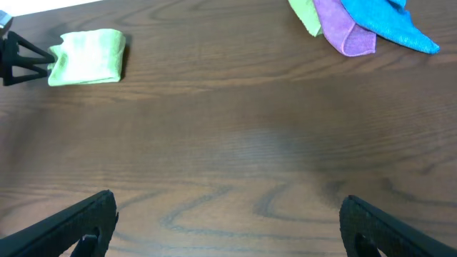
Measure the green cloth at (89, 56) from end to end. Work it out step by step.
Actual size ≈ 14.0 cm
Edge pixels: (55, 59), (122, 54)
Size in the image = √((122 − 55)² + (59 − 54)²) = 67 px
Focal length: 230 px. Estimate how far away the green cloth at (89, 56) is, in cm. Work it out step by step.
Depth = focal length × actual size / size in the image = 230 × 14.0 / 67 = 48.1 cm
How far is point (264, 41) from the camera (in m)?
0.460
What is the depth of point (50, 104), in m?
0.484
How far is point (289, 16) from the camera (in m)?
0.480
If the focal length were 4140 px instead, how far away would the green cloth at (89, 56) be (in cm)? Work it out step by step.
Depth = focal length × actual size / size in the image = 4140 × 14.0 / 67 = 865.1 cm
